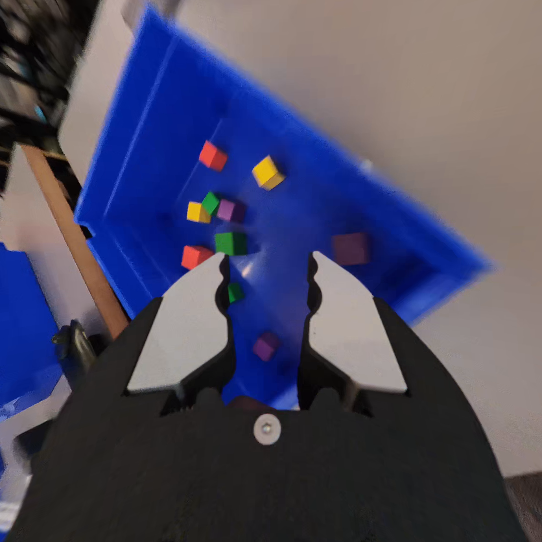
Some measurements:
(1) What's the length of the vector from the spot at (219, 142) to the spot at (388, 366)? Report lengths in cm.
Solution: My estimate is 29.2 centimeters.
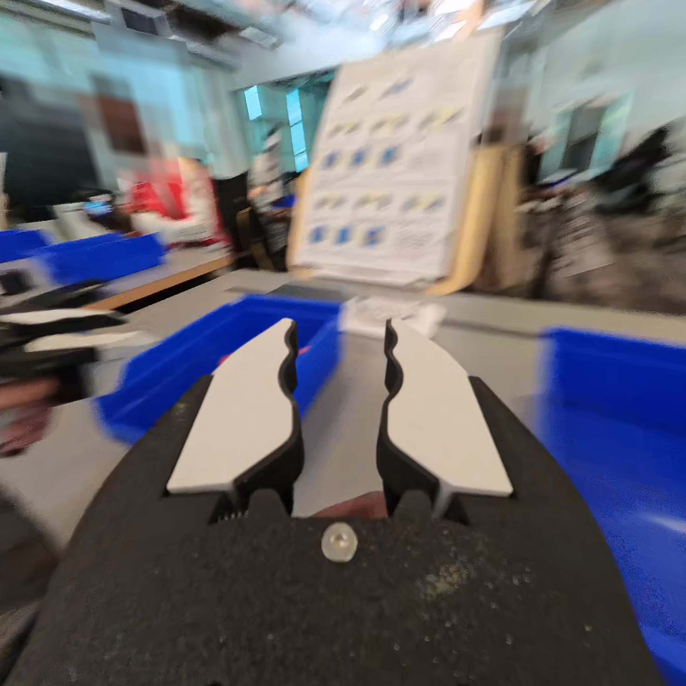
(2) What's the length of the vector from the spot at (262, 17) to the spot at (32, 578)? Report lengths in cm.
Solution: My estimate is 577.4 centimeters.
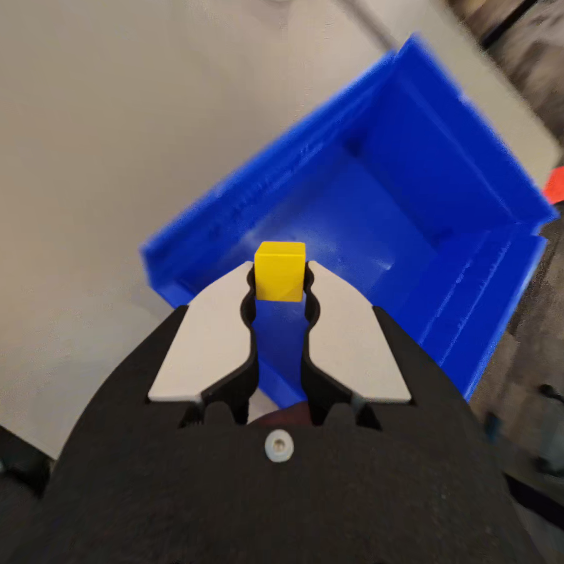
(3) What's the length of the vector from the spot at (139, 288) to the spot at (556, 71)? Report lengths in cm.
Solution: My estimate is 333.9 centimeters.
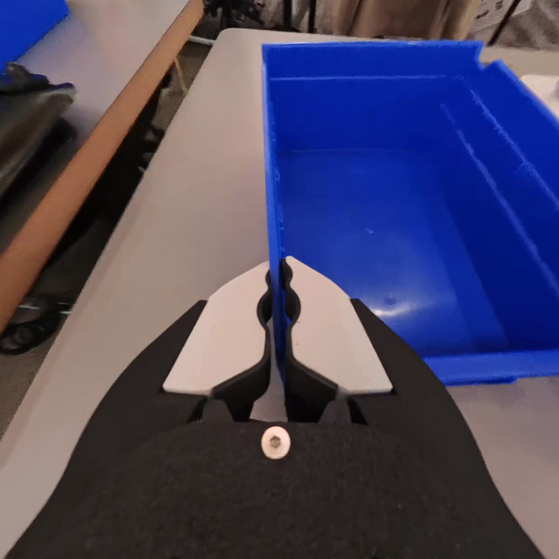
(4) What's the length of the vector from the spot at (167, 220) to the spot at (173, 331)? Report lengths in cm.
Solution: My estimate is 21.3 centimeters.
